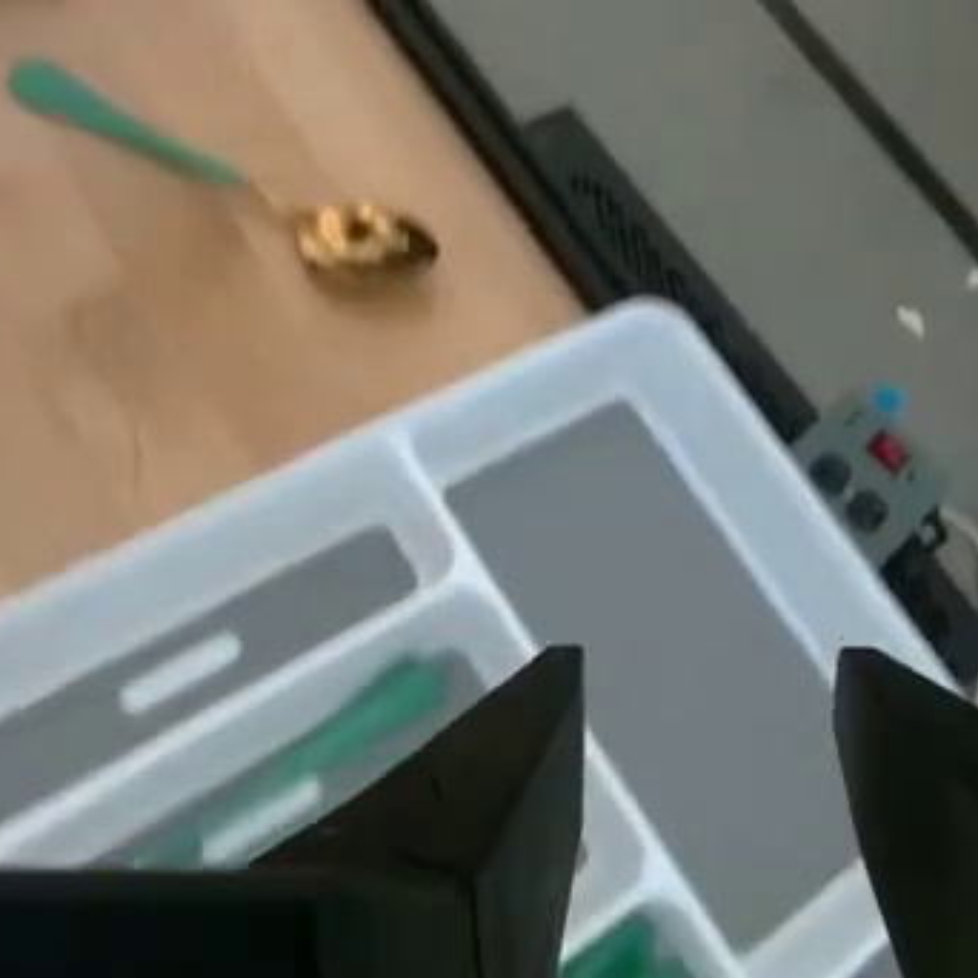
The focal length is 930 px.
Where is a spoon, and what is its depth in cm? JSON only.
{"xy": [364, 244], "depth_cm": 39.2}
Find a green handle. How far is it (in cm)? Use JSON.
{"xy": [47, 87], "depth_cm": 39.4}
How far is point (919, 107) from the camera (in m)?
1.749
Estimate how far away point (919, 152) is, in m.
1.704
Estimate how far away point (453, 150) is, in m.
0.428
